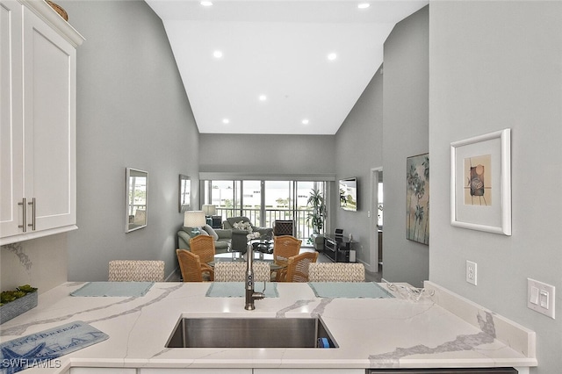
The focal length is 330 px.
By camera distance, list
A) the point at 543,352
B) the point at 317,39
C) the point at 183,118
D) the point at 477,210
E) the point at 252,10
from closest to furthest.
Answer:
1. the point at 543,352
2. the point at 477,210
3. the point at 252,10
4. the point at 317,39
5. the point at 183,118

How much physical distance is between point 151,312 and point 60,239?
3.24 ft

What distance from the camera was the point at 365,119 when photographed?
6645 millimetres

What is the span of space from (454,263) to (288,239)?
3047mm

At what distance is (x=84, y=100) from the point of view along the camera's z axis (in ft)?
8.85

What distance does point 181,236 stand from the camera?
601cm

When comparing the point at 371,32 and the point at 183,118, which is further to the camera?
the point at 183,118

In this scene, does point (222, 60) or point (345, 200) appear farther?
point (345, 200)

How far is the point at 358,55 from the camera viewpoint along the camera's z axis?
555 centimetres

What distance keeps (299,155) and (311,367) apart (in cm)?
789

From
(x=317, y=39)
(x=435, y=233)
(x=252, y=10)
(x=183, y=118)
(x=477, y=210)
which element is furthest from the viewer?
(x=183, y=118)

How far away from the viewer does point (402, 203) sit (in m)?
4.29

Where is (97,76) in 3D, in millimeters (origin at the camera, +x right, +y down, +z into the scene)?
(-1622, -972, 2910)

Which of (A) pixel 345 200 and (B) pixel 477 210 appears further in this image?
(A) pixel 345 200

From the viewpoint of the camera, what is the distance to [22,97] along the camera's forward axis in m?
1.37

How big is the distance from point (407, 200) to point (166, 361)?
3538 millimetres

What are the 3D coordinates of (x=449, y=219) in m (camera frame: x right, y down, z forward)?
(0.91, 0.17, 1.78)

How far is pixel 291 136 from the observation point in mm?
8977

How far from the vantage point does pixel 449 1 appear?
1.80 metres

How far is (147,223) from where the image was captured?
4.43 metres

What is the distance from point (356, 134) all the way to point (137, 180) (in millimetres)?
4790

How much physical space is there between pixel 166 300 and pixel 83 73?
2.01m

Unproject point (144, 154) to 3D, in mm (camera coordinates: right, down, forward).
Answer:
(-1760, -425, 4254)
